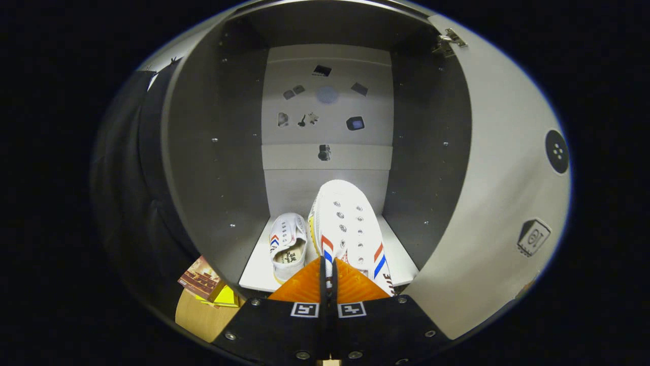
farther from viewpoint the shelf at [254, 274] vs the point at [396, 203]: The point at [396, 203]
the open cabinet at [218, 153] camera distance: 210 mm
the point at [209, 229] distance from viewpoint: 182 mm
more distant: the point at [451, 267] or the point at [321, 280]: The point at [451, 267]
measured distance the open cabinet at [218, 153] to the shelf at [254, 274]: 245 mm
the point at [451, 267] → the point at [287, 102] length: 510 mm
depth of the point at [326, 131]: 392 mm
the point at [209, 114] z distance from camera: 168 mm
